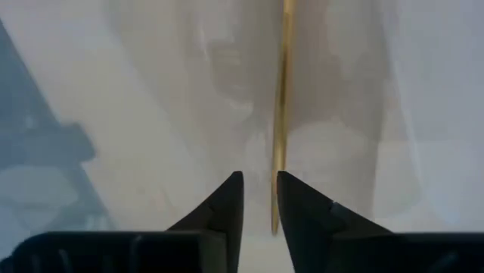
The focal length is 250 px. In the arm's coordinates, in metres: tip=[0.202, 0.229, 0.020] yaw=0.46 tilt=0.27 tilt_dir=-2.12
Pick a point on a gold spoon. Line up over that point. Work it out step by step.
Gold spoon: pixel (281, 114)
Where the gripper would land: (271, 146)
Gap right in the image ≈ 0.004 m
Gap up in the image ≈ 0.019 m
Image right, in the arm's axes = (cos(yaw), sin(yaw)) = (cos(0.46), sin(0.46)) = (0.896, 0.444)
Image up, in the arm's axes = (-sin(yaw), cos(yaw)) = (-0.444, 0.896)
Move = gap right × image right + gap up × image up = 0.004 × (0.896, 0.444) + 0.019 × (-0.444, 0.896) = (-0.005, 0.019) m
Target = tip + move = (0.202, 0.229) + (-0.005, 0.019) = (0.197, 0.248) m
Distance to move = √((-0.005)² + 0.019²) = 0.01965 m
Lined up before the move (within 0.02 m)? 0.01965 < 0.02, so yes
